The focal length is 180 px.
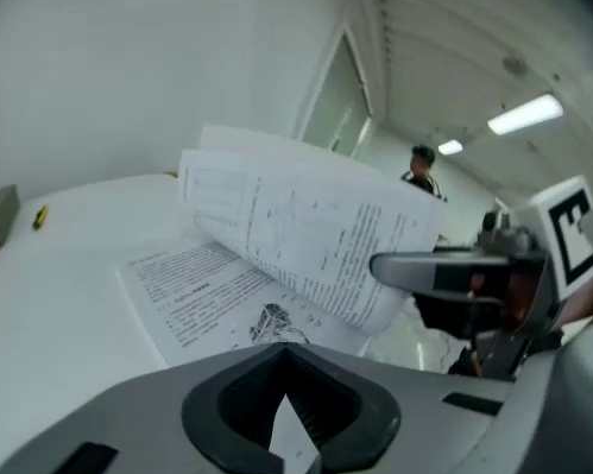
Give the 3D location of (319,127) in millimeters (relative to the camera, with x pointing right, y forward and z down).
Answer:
(286, 2034, -1326)

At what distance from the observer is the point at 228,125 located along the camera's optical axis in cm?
74.9

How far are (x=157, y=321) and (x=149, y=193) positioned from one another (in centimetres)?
32.2

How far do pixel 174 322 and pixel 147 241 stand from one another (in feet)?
0.447

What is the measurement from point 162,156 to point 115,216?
458 mm

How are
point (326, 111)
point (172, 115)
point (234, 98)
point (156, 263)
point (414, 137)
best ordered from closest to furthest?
point (156, 263), point (172, 115), point (234, 98), point (326, 111), point (414, 137)

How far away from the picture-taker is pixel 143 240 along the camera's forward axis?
0.198 m

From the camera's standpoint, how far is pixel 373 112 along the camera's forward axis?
3.546 meters

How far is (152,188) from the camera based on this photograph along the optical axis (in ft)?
1.117

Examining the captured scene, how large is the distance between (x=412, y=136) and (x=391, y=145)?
23.16 inches

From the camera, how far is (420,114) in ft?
9.587

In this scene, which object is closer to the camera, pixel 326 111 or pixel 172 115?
pixel 172 115

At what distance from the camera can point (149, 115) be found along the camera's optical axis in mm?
422

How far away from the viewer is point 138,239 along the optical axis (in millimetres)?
196

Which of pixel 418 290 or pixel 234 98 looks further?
pixel 234 98

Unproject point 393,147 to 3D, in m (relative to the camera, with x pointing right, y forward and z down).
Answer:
(2.468, 4.126, -2.284)

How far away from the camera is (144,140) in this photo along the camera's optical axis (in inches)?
17.68
